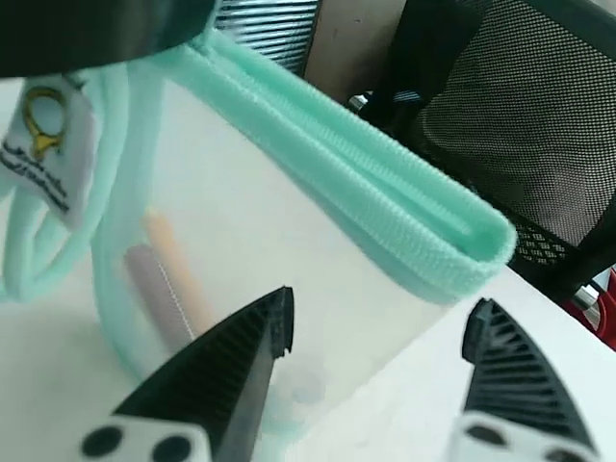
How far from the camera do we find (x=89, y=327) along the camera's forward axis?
0.886 ft

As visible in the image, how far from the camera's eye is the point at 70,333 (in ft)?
0.866

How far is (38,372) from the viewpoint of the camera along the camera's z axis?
0.804 feet

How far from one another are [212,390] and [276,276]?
9.63 inches

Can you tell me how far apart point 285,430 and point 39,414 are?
5.35 inches

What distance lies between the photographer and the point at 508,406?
0.081 metres

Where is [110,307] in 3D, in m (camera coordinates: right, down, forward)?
(-0.122, 0.052, 0.277)

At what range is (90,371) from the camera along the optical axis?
0.835 feet

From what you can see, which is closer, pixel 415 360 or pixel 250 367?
pixel 250 367

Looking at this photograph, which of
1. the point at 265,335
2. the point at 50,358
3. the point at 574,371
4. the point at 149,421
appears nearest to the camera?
the point at 149,421

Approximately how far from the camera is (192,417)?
0.086 m

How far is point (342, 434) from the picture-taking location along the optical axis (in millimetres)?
279

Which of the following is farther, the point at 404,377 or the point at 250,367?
the point at 404,377

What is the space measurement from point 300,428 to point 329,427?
0.065 feet

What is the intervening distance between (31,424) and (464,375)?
28.9 cm

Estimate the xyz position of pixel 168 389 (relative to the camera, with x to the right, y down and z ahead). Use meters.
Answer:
(-0.028, 0.034, 0.092)

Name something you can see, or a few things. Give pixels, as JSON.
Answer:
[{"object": "pens", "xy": [160, 288]}]

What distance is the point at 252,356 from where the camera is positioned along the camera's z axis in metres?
0.105
